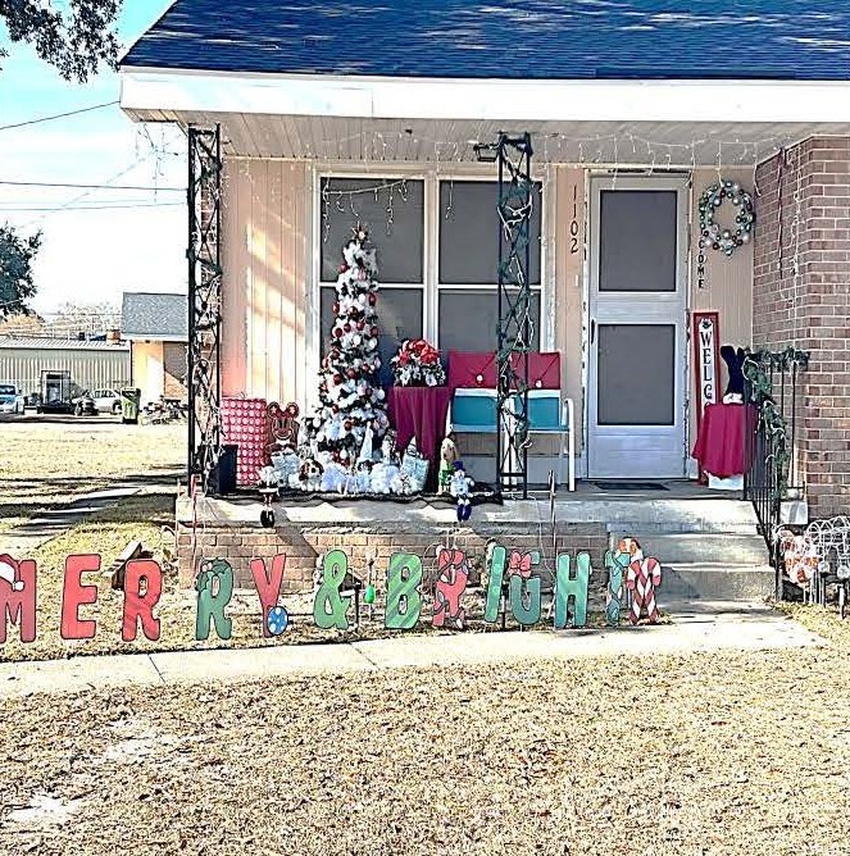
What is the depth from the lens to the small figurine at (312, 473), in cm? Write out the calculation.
Edge pixels: (310, 457), (310, 492)
True size across the line of sight ≈ 25.3 cm
Size in the image = 492 − 457 = 35 px
Focal length ≈ 1320 px
Distance = focal length × true size ÷ size in the image = 1320 × 25.3 ÷ 35 = 954.2 cm
